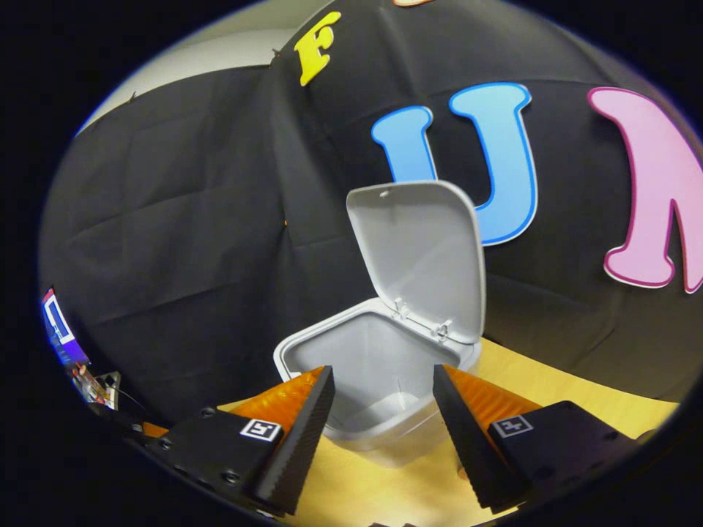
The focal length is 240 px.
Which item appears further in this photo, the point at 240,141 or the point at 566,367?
the point at 240,141

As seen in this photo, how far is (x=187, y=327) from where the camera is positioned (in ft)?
2.725

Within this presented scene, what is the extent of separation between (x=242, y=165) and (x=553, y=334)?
1.106 m

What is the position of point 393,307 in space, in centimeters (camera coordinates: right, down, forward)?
(6.6, 7.8, 36.4)

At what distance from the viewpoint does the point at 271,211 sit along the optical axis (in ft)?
2.868

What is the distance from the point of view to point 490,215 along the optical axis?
348 millimetres

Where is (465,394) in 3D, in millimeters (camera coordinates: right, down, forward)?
(54, 75, 90)

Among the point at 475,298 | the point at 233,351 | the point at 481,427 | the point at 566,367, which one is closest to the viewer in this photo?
the point at 481,427

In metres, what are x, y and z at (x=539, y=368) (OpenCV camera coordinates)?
(0.395, 0.259, 0.339)

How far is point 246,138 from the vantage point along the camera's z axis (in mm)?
757

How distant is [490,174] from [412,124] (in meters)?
0.196

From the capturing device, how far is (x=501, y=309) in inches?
16.21

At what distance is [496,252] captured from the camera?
0.371m

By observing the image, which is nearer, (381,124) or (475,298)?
(475,298)

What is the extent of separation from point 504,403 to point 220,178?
96.8 centimetres

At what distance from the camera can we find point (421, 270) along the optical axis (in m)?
0.263

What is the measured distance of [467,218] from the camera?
16.8 cm

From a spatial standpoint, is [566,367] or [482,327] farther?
[566,367]

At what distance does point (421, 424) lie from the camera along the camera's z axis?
191mm

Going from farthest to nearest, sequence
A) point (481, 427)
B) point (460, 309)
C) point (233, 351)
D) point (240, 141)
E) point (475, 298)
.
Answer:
1. point (233, 351)
2. point (240, 141)
3. point (460, 309)
4. point (475, 298)
5. point (481, 427)

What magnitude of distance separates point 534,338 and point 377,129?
0.625m

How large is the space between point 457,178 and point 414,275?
0.780ft

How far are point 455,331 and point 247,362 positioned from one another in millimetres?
1027
